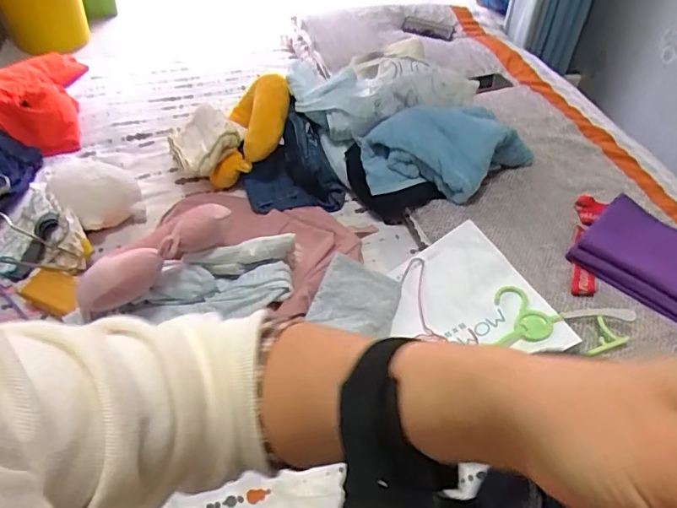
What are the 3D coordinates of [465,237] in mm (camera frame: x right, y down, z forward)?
(252, -33, 1041)

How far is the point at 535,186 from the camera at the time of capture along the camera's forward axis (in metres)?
1.22

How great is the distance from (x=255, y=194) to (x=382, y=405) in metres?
1.02

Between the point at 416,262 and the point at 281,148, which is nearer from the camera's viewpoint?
the point at 416,262

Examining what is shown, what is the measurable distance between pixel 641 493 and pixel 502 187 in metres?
1.15

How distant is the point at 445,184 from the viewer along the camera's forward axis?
3.641 feet

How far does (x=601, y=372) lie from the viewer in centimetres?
17.5

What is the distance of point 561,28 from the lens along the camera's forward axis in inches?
91.62

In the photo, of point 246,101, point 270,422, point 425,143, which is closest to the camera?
point 270,422

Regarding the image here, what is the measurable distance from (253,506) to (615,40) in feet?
6.69

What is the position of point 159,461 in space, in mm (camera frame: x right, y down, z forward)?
(-85, 99, 249)

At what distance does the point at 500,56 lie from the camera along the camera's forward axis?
174.1 cm

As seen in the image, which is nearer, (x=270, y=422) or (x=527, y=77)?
(x=270, y=422)

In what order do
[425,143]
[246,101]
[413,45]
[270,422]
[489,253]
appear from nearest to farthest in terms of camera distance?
1. [270,422]
2. [489,253]
3. [425,143]
4. [246,101]
5. [413,45]

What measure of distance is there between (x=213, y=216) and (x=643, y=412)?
822mm

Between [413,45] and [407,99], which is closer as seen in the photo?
[407,99]

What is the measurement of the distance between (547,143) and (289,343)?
1.26m

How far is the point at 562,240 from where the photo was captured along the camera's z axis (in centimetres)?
107.2

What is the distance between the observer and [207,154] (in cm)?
111.4

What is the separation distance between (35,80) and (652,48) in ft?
6.66

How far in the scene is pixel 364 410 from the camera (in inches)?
9.89

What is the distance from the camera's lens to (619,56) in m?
1.98

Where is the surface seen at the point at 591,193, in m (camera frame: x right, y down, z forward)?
(0.581, -0.139, 1.204)
